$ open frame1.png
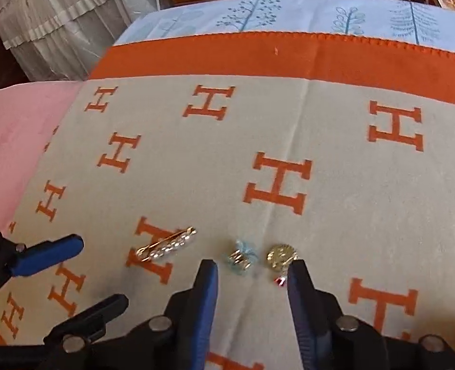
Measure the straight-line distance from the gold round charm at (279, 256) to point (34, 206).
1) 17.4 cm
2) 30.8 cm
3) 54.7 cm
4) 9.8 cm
2) 30.8 cm
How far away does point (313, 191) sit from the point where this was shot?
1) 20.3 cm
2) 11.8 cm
1) 20.3 cm
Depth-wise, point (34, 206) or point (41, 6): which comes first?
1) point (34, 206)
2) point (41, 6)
1) point (34, 206)
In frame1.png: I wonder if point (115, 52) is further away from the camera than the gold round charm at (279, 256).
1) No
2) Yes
2) Yes
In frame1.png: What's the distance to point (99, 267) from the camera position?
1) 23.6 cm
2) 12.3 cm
1) 23.6 cm
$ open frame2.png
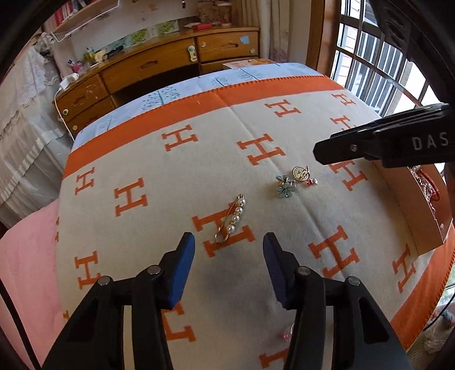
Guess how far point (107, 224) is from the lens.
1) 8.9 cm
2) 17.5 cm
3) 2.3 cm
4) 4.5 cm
2) 17.5 cm
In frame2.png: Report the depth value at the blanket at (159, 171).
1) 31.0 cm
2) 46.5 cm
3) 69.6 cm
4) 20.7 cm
4) 20.7 cm
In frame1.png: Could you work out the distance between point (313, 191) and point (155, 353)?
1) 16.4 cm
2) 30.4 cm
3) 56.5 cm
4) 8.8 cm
1) 16.4 cm
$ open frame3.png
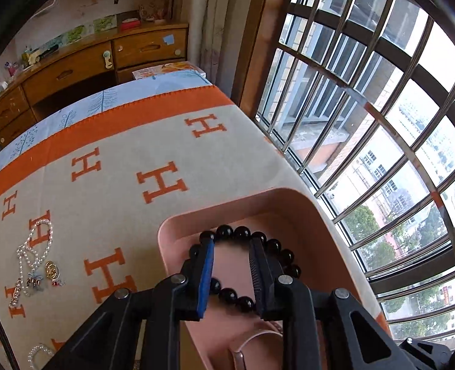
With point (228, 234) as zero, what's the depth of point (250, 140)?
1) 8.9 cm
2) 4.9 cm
1) 8.9 cm
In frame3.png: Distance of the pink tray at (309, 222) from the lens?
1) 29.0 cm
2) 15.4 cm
2) 15.4 cm
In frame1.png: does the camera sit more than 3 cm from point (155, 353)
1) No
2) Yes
2) Yes
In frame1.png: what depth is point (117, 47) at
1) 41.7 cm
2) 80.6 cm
1) 41.7 cm
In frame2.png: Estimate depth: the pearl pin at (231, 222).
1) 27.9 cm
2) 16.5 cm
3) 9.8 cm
2) 16.5 cm
